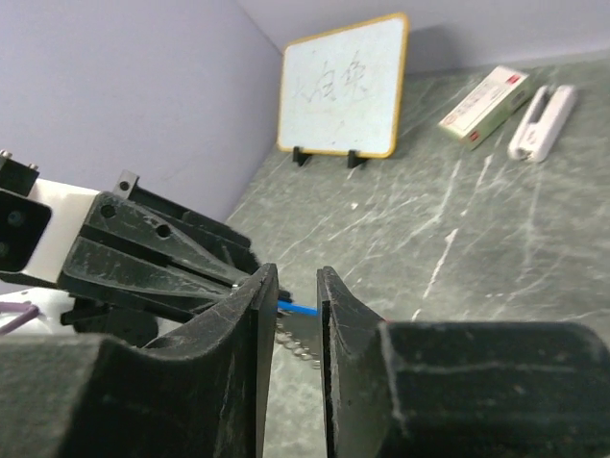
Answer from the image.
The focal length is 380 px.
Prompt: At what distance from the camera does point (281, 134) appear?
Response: 0.781 metres

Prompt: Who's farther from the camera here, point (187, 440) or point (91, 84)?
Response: Point (91, 84)

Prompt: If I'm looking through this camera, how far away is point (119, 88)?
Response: 0.674 metres

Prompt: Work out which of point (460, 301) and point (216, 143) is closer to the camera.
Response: Point (460, 301)

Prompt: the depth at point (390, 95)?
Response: 0.570 metres

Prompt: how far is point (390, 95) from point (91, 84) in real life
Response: 0.503 metres

